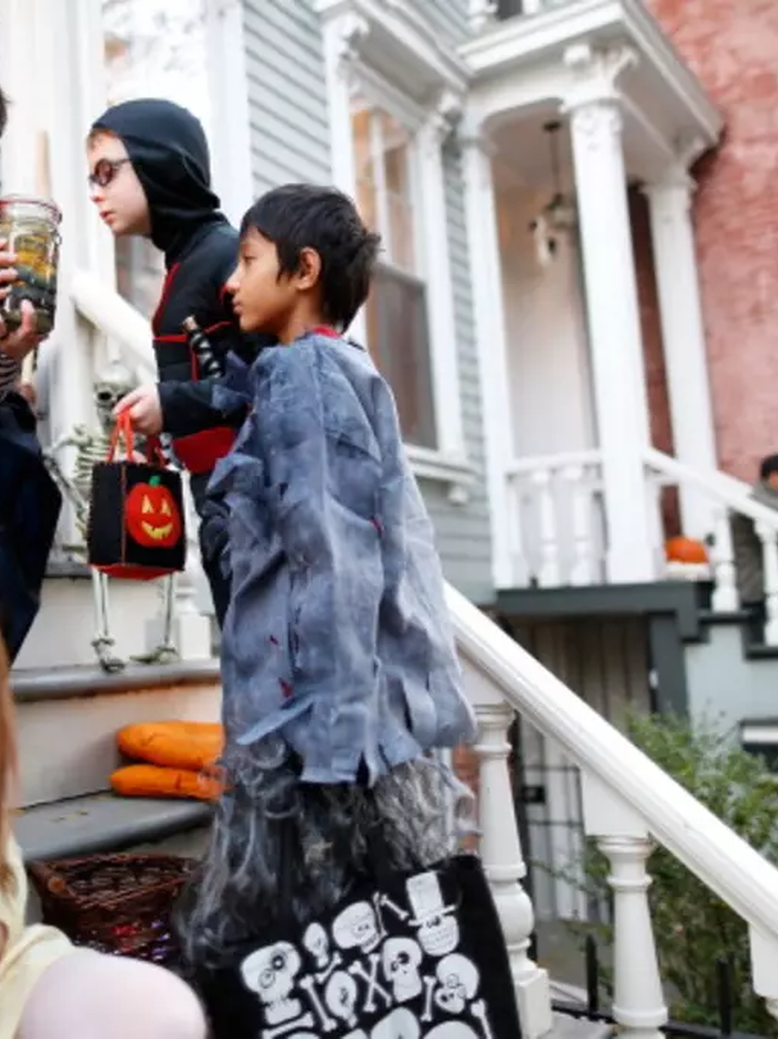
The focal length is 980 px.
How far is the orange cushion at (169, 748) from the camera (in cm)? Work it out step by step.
Opposite edges: (116, 739), (222, 748)
True span ≈ 23.4 cm
Apparent span = √((222 - 116)² + (748 - 739)²) = 106 px
Depth = focal length × true span / apparent span = 980 × 23.4 / 106 = 216.3 cm
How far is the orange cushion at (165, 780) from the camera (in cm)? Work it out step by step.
Opposite edges: (108, 779), (221, 785)
True span ≈ 24.2 cm
Apparent span = √((221 - 108)² + (785 - 779)²) = 113 px
Depth = focal length × true span / apparent span = 980 × 24.2 / 113 = 209.9 cm
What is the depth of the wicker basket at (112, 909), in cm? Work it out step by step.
Opposite edges: (27, 867), (197, 867)
True span ≈ 27.2 cm
Apparent span = 197 - 27 = 170 px
Depth = focal length × true span / apparent span = 980 × 27.2 / 170 = 156.8 cm
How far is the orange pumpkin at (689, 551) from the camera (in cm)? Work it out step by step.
Opposite edges: (664, 549), (706, 549)
True span ≈ 28.9 cm
Apparent span = 706 - 664 = 42 px
Depth = focal length × true span / apparent span = 980 × 28.9 / 42 = 674.3 cm
